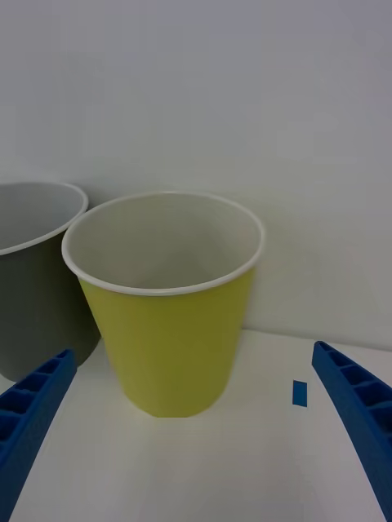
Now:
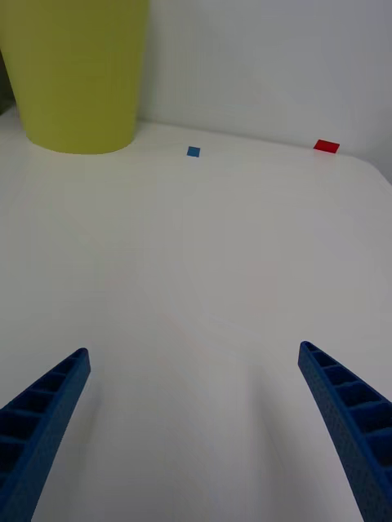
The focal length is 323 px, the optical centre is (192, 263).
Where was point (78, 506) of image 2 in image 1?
out of view
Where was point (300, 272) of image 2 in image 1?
out of view
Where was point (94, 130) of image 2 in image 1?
[190, 401]
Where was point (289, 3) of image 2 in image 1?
out of view
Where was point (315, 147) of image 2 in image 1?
out of view
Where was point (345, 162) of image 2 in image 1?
out of view
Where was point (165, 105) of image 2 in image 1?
[263, 315]
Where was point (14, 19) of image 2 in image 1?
[114, 341]
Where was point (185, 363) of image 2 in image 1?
out of view
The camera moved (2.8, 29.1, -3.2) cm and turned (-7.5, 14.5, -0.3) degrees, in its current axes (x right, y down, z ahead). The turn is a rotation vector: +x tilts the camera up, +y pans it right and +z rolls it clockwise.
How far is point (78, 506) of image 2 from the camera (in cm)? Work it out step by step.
In image 1: out of view, so can't triangulate
Depth by eye ≈ 15.2 cm
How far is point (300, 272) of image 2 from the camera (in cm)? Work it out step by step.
In image 1: out of view, so can't triangulate
Depth by eye ≈ 31.3 cm
